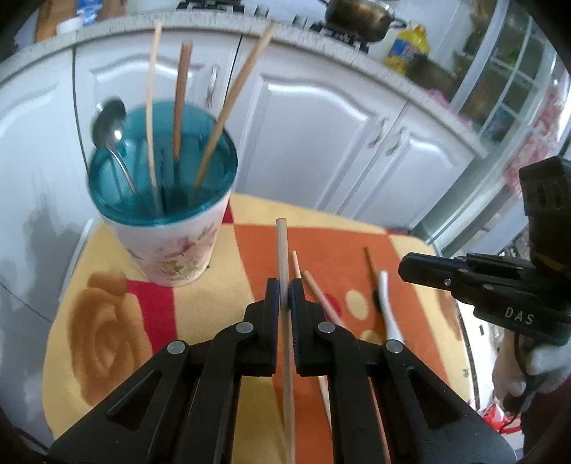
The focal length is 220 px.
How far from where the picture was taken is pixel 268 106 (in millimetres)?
456

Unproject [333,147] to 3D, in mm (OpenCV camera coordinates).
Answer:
(141, -237, 561)

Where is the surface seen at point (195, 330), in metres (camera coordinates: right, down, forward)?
(-0.083, 0.093, 0.183)

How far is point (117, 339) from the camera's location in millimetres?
147

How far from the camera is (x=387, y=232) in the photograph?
0.367m

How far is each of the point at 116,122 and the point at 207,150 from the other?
0.085 m

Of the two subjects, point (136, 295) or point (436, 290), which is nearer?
point (136, 295)

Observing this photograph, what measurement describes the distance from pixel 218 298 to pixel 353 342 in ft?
0.559

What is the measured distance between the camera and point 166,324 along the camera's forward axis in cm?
17.6

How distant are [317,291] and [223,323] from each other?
0.112m

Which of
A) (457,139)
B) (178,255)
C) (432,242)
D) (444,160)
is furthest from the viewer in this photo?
(432,242)

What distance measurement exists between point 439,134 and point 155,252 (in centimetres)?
77.0

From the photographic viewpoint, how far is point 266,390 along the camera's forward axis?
166 mm

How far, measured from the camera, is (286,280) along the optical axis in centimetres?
12.4

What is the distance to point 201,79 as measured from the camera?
377 mm

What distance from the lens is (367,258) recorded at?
0.312 meters

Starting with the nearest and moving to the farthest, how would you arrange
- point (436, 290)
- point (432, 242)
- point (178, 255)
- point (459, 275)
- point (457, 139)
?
point (459, 275) → point (178, 255) → point (436, 290) → point (457, 139) → point (432, 242)

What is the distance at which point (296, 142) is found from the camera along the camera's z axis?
54.4 cm

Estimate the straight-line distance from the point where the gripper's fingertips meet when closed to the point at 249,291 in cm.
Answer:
10.7

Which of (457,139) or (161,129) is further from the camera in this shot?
(457,139)

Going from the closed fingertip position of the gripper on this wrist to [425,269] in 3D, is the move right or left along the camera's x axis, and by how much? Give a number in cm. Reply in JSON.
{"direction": "right", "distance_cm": 9.6}

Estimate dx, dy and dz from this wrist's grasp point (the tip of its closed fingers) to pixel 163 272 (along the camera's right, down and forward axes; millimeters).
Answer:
(-102, -1, 38)

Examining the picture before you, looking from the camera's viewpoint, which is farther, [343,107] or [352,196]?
[352,196]

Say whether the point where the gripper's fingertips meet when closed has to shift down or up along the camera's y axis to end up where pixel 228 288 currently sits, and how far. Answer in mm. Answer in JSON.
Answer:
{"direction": "down", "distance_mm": 24}

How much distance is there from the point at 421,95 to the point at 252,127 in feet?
1.490

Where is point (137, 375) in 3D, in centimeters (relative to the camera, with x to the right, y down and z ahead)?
(-4.7, 4.6, 4.8)

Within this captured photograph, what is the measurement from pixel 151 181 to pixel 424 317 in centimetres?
39.7
